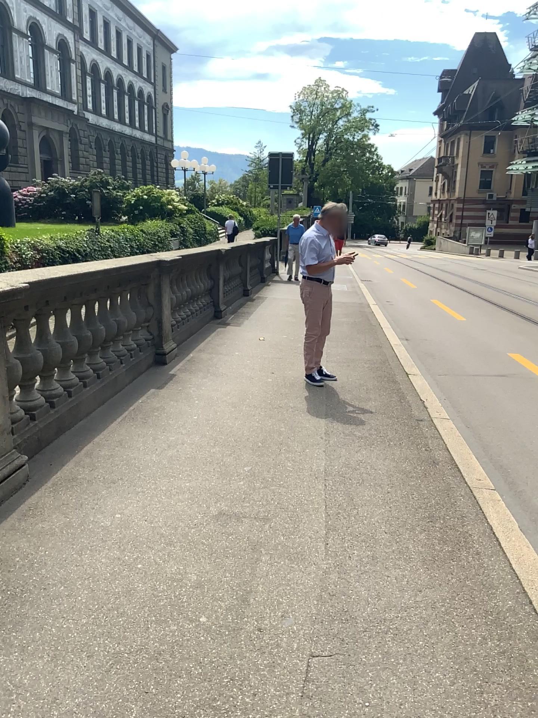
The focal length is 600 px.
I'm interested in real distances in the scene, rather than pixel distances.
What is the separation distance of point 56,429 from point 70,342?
0.59 m

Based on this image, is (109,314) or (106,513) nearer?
(106,513)

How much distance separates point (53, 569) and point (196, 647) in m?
0.74

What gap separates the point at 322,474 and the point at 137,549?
1305 millimetres

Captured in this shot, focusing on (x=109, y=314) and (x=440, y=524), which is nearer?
(x=440, y=524)

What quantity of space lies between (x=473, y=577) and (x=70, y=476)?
6.90 ft

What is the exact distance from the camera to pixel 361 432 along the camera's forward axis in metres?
4.30

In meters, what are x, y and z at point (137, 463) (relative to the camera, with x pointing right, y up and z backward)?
(-0.77, -0.66, -3.53)

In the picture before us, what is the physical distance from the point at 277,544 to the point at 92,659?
1015mm

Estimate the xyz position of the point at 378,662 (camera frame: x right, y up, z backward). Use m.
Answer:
(0.38, -1.07, -2.05)

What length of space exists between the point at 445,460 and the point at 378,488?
68cm

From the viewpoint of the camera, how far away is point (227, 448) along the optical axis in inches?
152

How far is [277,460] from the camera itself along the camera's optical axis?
147 inches

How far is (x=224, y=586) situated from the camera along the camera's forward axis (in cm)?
242

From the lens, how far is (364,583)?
2498mm

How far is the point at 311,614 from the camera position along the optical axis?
228 cm

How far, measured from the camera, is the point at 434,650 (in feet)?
6.93

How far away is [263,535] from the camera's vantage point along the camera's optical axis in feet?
9.27

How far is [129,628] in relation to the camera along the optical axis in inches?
83.8

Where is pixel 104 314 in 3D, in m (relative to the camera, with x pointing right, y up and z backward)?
(-1.28, 0.29, -4.65)
